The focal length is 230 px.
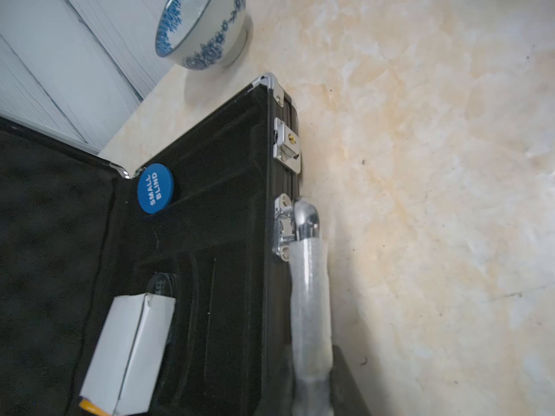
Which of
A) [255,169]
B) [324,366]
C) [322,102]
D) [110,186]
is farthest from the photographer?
[110,186]

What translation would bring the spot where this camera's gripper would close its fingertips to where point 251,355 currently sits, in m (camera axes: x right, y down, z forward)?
(-0.023, 0.011, 0.019)

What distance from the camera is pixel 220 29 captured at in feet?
0.792

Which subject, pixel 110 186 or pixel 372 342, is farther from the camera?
pixel 110 186

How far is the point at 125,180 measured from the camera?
0.277 m

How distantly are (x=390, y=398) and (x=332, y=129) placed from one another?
149 millimetres

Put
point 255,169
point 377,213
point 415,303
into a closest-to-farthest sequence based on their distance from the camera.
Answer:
point 415,303 < point 377,213 < point 255,169

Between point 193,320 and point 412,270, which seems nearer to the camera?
point 412,270

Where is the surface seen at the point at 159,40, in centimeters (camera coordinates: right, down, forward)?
(-12.6, -17.1, 28.2)

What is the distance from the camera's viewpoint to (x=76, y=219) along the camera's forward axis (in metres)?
0.241

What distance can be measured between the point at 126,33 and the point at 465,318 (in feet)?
1.783

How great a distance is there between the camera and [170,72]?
15.35 inches

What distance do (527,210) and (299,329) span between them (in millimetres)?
106

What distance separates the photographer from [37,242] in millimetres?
218

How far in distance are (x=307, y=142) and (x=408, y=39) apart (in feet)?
0.289

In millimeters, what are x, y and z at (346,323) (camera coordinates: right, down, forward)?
(37, 58, 119)

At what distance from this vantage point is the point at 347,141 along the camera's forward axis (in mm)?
152

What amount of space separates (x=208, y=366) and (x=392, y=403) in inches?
4.23

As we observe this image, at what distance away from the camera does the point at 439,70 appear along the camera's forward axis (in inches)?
5.01

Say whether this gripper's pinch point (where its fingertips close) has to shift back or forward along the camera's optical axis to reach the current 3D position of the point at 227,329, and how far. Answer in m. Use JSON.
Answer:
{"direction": "forward", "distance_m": 0.054}

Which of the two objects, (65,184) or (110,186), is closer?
(65,184)

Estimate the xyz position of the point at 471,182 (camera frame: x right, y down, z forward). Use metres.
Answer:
(0.093, -0.011, 0.102)

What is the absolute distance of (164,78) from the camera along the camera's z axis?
0.399 metres

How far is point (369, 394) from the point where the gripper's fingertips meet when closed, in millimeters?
44

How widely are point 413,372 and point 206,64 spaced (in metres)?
0.294

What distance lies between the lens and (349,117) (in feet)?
0.513

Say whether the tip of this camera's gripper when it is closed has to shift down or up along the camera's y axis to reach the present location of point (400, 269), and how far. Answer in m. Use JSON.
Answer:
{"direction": "up", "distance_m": 0.026}
